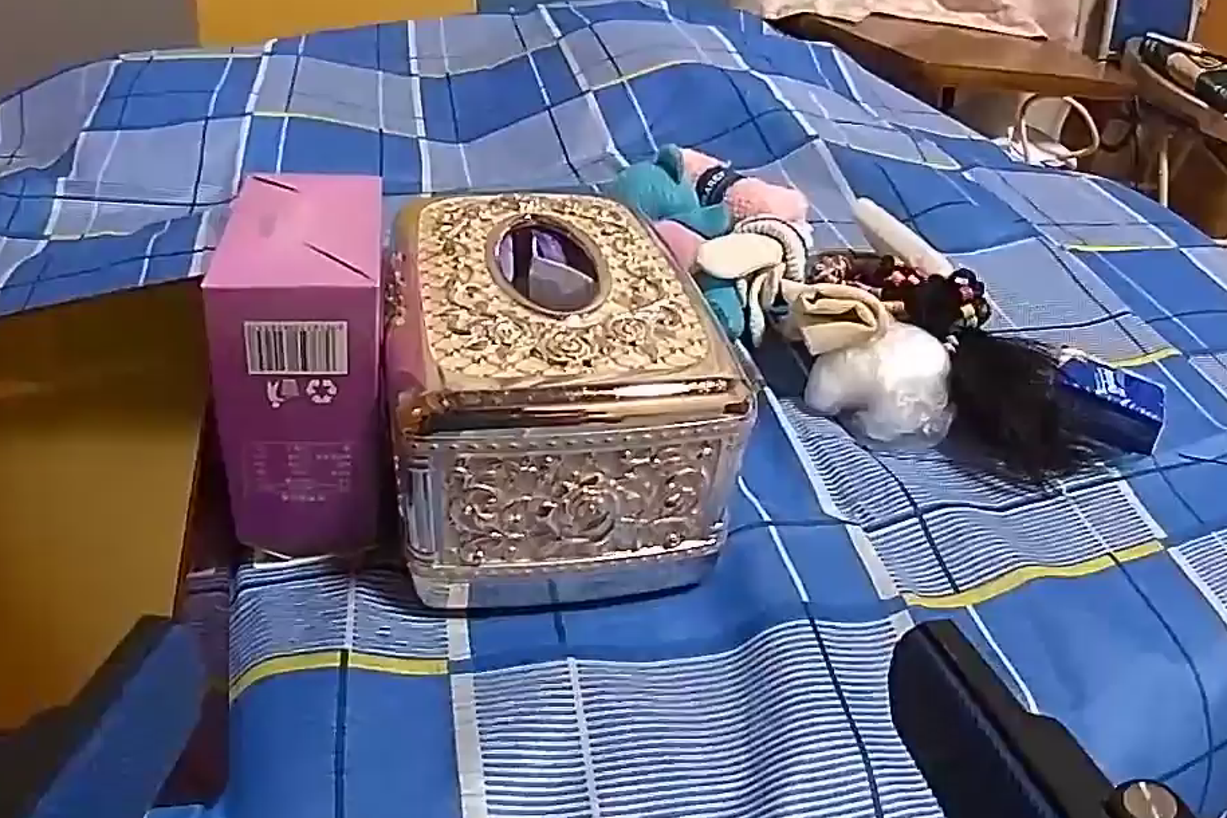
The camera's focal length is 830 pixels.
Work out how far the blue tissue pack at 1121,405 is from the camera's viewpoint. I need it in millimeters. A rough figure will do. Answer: 371
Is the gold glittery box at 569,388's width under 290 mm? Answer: yes
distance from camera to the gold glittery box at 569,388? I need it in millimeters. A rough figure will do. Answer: 255
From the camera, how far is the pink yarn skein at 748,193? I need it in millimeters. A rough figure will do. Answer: 560
